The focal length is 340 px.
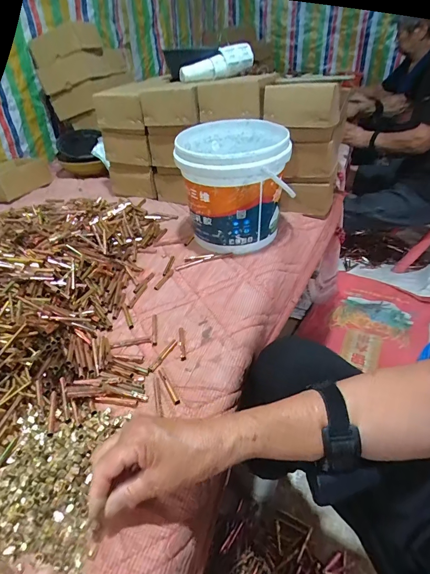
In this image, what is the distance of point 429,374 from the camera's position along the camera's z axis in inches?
13.72

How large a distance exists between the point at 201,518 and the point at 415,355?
0.923 metres

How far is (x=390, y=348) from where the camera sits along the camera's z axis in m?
1.080

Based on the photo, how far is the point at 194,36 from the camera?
1.644m

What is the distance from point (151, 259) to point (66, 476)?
15.99 inches

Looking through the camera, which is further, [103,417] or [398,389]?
[103,417]

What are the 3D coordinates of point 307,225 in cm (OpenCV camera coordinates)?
(20.5, -13.6, 75.6)

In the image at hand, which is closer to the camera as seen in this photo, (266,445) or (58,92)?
(266,445)

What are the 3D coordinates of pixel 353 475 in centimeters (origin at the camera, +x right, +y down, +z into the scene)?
(14.1, 19.1, 34.3)

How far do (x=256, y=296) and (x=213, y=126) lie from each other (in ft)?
1.180

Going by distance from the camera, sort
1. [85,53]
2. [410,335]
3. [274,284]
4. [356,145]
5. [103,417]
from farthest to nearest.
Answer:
[356,145] → [410,335] → [85,53] → [274,284] → [103,417]

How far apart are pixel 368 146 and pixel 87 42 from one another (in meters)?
1.010

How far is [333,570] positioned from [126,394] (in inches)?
22.30

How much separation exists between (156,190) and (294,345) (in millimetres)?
578

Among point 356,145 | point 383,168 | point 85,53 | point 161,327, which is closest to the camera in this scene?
point 161,327

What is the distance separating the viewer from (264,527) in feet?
2.273

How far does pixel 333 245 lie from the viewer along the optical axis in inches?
42.01

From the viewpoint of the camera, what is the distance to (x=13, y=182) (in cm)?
91.6

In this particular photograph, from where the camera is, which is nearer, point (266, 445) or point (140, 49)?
point (266, 445)

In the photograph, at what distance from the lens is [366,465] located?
346 mm

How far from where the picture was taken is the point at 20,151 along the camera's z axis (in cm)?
105.1

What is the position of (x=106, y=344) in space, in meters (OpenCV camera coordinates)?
(-0.156, 0.082, 0.487)

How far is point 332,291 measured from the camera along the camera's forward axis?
1145 millimetres
